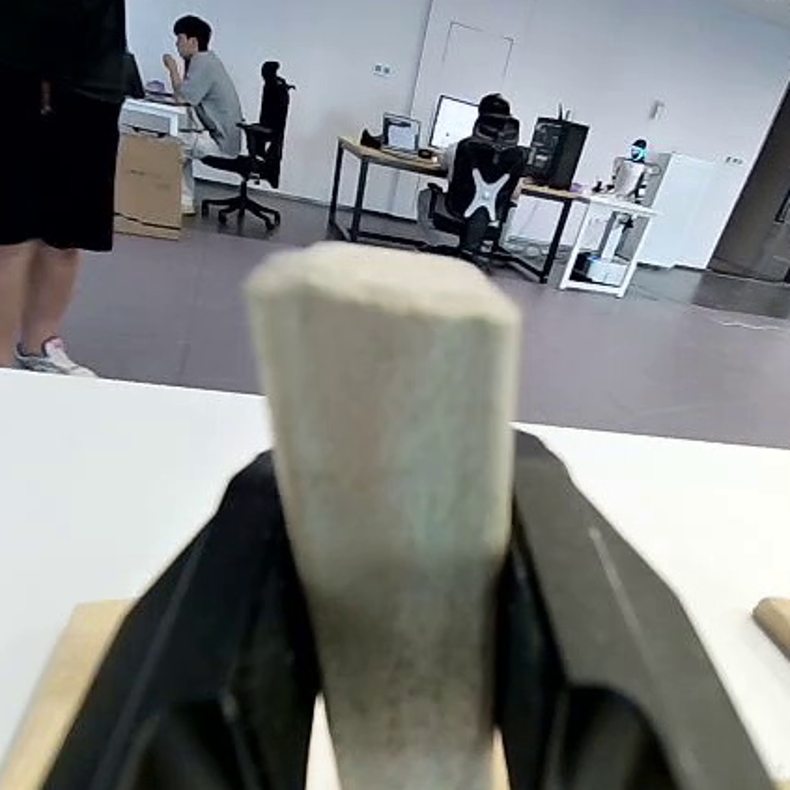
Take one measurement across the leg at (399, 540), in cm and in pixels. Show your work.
Real size: about 2.4 cm
Edge pixels: (290, 540), (508, 540)
Size in the image = 508 - 290 = 218 px
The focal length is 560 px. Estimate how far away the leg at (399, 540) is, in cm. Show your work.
Depth = focal length * real size / size in the image = 560 * 2.4 / 218 = 6.2 cm
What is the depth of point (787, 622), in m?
0.354
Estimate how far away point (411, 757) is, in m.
0.076
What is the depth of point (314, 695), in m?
0.069
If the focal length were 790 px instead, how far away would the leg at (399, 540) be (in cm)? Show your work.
Depth = focal length * real size / size in the image = 790 * 2.4 / 218 = 8.7 cm
